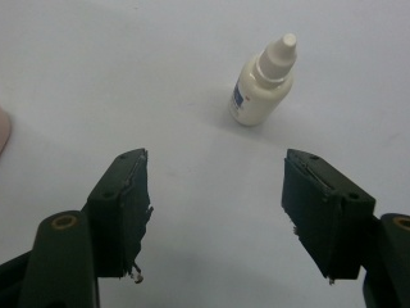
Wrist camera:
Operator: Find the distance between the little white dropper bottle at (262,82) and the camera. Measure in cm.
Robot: ~15.7 centimeters.
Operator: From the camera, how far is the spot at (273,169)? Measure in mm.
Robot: ~204 millimeters.
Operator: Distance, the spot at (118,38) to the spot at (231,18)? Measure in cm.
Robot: ~9.3 centimeters.
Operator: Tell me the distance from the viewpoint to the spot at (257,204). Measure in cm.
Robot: ~19.8 centimeters.
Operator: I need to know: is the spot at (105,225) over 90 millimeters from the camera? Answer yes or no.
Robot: No.
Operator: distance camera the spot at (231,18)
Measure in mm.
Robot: ~228 millimeters.
